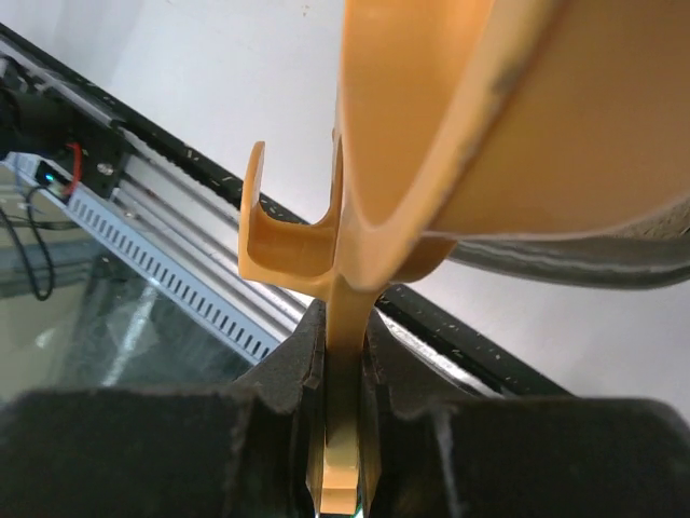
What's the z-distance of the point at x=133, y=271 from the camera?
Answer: about 18.6 in
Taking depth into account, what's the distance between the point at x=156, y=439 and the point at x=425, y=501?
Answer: about 1.3 in
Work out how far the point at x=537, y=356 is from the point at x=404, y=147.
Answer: about 13.0 in
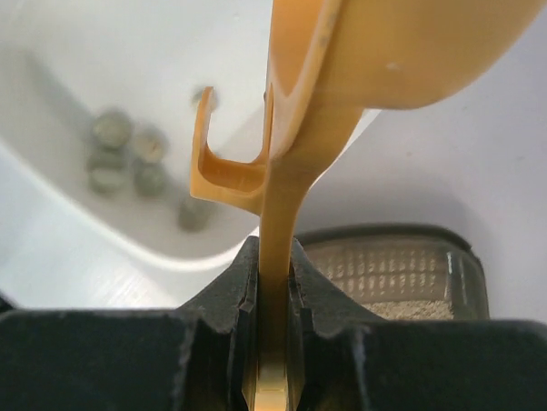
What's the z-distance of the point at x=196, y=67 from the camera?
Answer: about 14.7 in
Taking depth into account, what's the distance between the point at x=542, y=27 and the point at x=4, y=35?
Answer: about 23.0 in
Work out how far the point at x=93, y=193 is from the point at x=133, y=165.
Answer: about 3.1 in
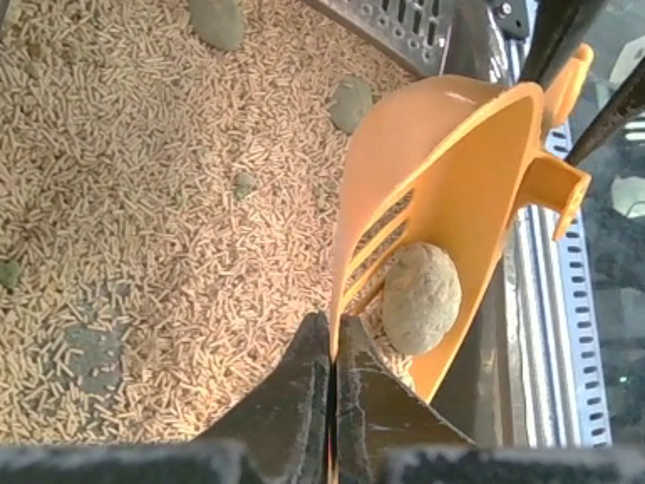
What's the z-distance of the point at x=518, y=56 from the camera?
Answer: about 18.3 in
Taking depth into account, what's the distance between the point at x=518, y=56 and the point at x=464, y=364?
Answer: about 10.2 in
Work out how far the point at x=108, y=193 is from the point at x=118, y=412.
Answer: about 3.4 in
